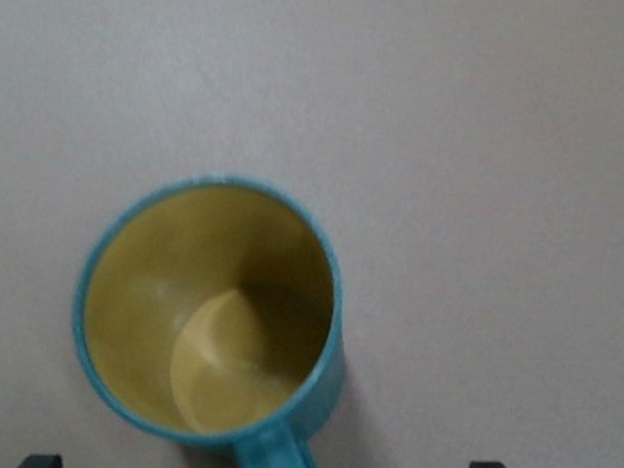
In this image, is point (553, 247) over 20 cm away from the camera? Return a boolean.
true

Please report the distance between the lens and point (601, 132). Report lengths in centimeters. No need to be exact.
32 cm

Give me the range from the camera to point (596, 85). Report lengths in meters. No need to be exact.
0.33 m

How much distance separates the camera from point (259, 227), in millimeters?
248 mm

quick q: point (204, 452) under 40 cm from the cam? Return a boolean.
true

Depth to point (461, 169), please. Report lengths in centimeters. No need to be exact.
32 cm

